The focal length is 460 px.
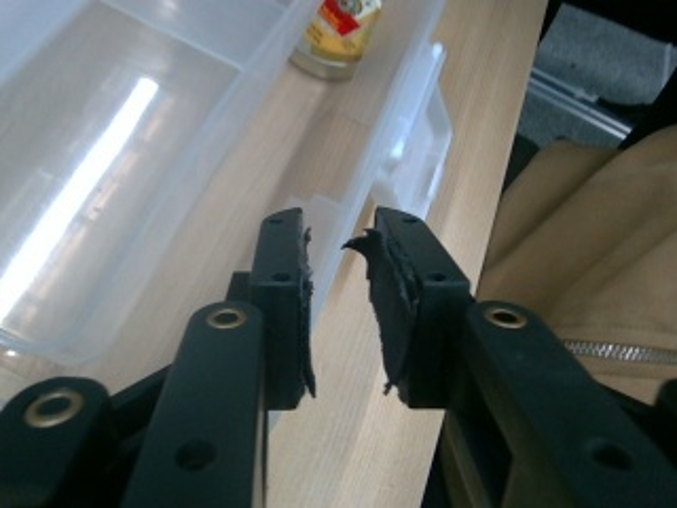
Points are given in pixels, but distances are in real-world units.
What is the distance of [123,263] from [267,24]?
0.609 feet

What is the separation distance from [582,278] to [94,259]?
0.270 m

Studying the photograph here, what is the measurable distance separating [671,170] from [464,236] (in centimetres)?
15.3

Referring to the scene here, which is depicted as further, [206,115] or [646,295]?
[206,115]

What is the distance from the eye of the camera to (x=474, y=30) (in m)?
0.350

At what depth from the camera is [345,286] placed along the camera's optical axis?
0.254m

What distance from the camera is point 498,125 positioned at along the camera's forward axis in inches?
12.73

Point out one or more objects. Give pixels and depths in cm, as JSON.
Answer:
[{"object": "tan sleeve", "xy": [637, 255], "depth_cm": 26.3}]

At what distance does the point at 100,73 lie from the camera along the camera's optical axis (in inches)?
10.16

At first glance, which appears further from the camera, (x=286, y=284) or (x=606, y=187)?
(x=606, y=187)

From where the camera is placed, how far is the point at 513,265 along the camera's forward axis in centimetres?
31.8

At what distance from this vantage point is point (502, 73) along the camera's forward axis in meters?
0.342

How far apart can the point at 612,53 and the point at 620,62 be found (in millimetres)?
35

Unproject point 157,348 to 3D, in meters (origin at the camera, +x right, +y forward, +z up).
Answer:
(-0.088, 0.216, -0.046)

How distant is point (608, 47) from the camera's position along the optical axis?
4.604 ft

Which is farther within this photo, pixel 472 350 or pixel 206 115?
pixel 206 115

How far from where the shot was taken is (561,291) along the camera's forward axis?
28.7cm

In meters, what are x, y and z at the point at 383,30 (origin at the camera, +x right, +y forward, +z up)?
(0.031, 0.326, 0.158)
